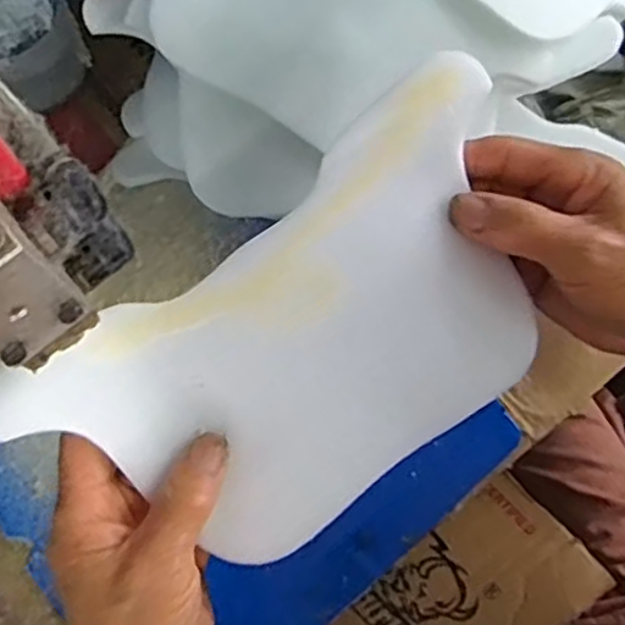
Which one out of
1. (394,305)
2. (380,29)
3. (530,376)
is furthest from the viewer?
(530,376)

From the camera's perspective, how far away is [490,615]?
55.9 cm

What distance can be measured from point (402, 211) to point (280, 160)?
14.7 cm

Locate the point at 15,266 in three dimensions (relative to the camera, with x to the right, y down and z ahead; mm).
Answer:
(-87, -13, 226)

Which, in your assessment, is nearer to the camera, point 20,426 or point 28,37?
point 20,426

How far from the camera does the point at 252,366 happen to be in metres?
0.343

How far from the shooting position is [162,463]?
1.095ft

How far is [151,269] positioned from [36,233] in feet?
0.972

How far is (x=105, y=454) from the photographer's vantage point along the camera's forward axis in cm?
33.3

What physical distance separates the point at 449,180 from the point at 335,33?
0.557 ft

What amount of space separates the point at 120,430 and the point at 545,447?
377 millimetres

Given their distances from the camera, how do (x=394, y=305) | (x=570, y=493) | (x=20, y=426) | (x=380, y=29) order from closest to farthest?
(x=20, y=426), (x=394, y=305), (x=380, y=29), (x=570, y=493)

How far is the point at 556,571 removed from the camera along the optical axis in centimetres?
56.7

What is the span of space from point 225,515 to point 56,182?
0.536 ft

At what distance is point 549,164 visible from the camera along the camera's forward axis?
35.2cm

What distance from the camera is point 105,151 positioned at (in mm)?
577

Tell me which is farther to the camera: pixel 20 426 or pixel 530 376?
pixel 530 376

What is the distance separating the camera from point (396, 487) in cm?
51.3

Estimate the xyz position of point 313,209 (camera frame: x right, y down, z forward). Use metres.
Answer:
(0.000, -0.045, 0.342)

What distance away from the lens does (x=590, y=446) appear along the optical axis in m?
0.594

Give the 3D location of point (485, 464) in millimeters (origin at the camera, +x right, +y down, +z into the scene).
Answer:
(113, 100, 513)

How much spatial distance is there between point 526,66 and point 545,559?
34.5 cm

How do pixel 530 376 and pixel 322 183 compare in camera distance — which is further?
pixel 530 376
